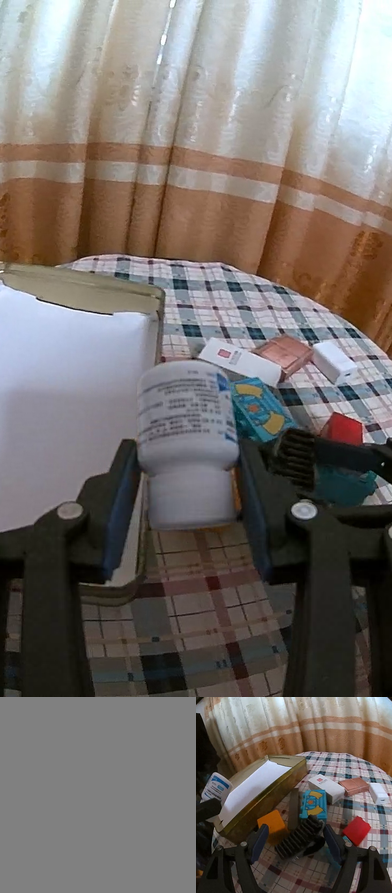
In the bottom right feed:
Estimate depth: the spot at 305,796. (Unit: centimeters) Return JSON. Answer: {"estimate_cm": 16.4}
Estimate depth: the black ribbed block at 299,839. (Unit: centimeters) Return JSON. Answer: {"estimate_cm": 9.8}
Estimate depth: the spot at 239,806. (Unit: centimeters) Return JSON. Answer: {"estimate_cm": 21.3}
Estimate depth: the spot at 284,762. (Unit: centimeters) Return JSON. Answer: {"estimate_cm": 32.5}
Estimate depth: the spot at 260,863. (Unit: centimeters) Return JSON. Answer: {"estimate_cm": 11.2}
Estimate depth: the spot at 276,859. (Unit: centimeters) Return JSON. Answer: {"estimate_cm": 11.6}
